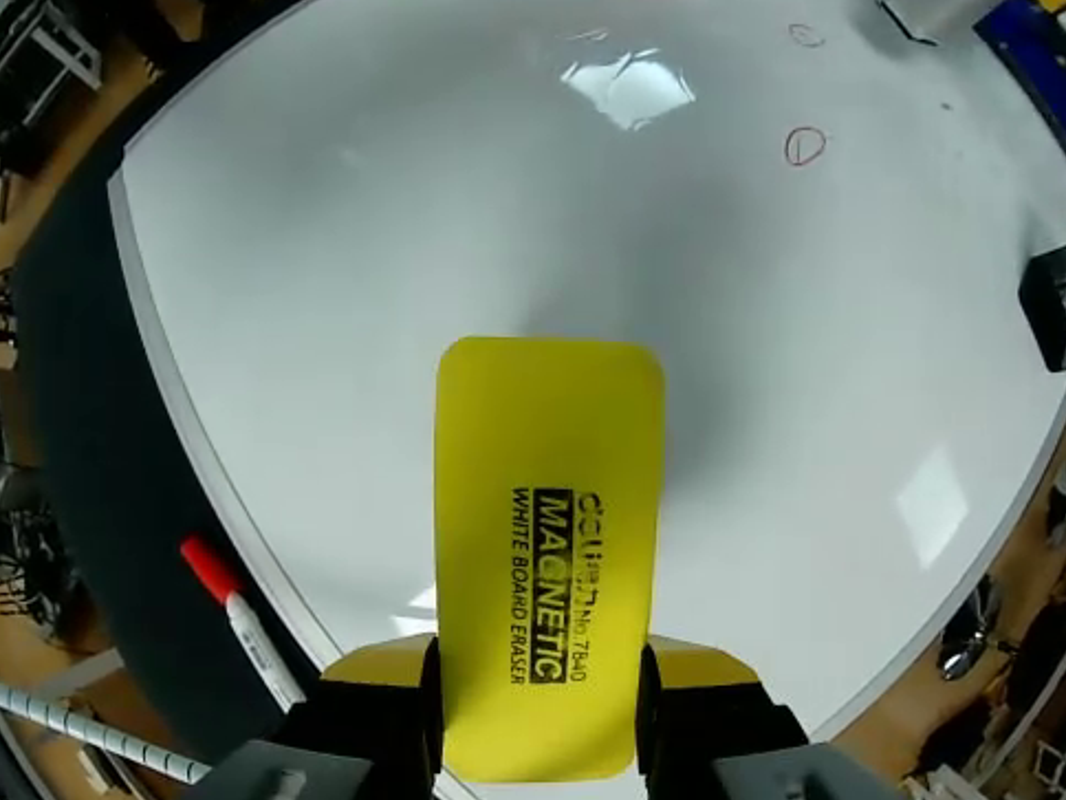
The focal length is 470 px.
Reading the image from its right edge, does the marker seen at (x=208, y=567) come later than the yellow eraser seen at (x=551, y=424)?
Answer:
Yes.
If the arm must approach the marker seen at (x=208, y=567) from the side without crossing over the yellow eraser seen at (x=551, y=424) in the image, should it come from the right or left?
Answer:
Left.
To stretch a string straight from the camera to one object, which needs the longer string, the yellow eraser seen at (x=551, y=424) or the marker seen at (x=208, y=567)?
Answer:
The marker.
